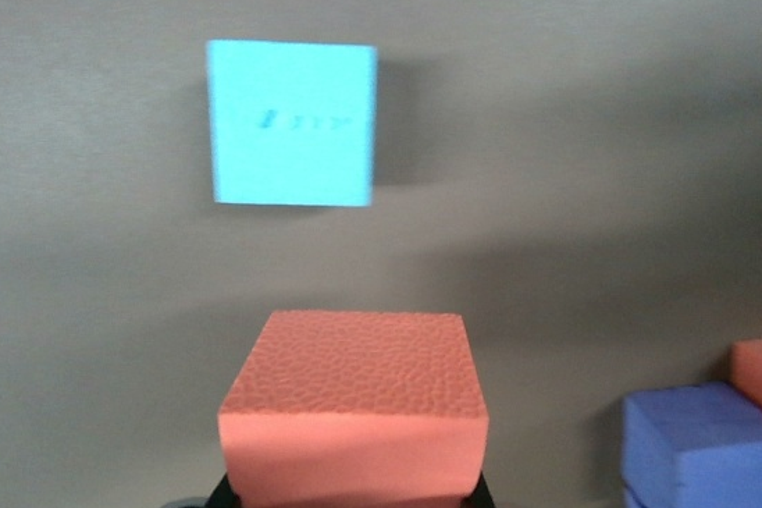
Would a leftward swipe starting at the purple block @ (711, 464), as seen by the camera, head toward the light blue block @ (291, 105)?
Yes
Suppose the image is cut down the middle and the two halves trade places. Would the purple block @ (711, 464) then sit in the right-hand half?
No
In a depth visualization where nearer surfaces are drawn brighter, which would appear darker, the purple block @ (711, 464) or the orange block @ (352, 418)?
The purple block
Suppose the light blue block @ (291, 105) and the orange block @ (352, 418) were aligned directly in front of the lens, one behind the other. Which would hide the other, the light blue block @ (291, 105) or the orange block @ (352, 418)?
The orange block
